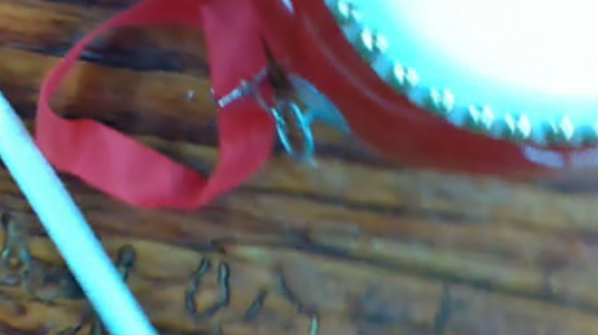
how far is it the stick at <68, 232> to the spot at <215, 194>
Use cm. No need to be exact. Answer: 6
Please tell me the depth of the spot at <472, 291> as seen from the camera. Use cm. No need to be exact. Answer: 39
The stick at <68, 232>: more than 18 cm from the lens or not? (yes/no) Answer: yes
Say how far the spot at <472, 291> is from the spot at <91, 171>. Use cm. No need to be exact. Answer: 17
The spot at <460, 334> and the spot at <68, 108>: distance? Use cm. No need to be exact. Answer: 20
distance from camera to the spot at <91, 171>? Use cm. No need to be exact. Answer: 35
